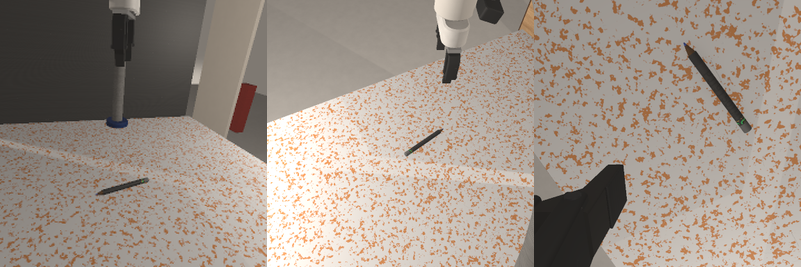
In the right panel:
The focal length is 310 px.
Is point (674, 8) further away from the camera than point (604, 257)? no
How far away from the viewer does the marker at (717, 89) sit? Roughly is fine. approximately 37 centimeters
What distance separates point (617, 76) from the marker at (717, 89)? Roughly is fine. approximately 13 centimeters
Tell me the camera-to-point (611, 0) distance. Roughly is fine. approximately 37 centimeters
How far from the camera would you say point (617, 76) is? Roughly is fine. approximately 40 centimeters
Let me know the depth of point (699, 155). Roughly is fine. approximately 42 centimeters
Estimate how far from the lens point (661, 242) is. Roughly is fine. approximately 47 centimeters
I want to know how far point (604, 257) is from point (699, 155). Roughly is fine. approximately 106 centimeters
